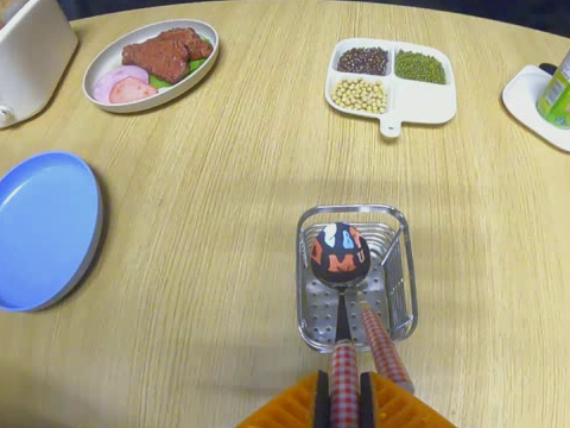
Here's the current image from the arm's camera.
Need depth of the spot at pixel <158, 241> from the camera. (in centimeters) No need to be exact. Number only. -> 37
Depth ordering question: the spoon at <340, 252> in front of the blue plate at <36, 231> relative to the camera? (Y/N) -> Y
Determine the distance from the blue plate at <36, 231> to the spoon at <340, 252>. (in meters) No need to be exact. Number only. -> 0.37
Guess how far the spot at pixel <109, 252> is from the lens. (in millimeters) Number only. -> 376
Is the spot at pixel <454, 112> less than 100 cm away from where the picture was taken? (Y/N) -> Y
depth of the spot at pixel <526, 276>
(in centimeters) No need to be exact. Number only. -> 31
